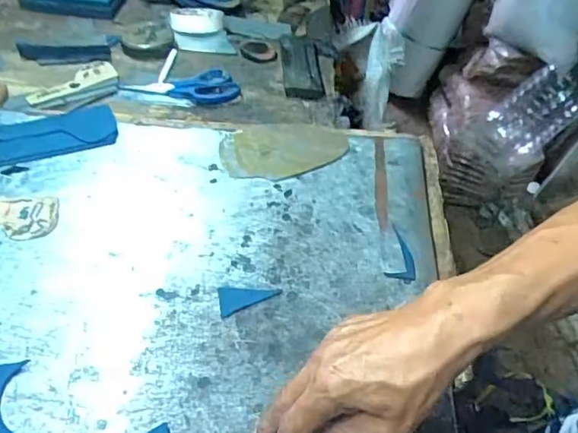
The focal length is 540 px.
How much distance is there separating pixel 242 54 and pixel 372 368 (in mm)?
595

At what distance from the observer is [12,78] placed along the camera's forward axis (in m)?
0.743

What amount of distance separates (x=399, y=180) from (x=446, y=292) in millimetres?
265

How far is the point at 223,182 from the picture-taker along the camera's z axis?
585 millimetres

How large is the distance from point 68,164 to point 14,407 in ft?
0.900

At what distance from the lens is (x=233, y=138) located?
24.64 inches

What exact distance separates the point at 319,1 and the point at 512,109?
0.974 metres

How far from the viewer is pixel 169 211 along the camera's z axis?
21.77 inches

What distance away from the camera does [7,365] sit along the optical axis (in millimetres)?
422

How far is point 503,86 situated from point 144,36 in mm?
1565

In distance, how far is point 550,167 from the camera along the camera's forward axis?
1.759 metres

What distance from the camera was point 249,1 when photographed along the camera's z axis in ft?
3.216

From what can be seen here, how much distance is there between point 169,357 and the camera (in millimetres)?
442

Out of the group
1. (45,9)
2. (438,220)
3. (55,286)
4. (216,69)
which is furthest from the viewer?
(45,9)

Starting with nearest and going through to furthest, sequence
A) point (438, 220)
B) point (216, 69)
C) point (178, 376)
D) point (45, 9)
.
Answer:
point (178, 376)
point (438, 220)
point (216, 69)
point (45, 9)

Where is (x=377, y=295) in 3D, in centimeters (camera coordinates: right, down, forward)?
(8.1, 7.2, 49.2)

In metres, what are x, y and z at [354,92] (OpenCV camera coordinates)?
(0.156, -0.295, 1.275)

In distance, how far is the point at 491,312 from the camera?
323mm

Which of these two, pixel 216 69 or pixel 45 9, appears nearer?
pixel 216 69

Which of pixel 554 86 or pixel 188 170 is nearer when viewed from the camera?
pixel 188 170

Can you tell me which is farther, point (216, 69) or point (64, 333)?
point (216, 69)

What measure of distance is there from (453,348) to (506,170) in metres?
1.609

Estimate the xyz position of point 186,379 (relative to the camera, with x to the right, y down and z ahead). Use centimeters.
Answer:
(-8.2, 13.0, 42.9)
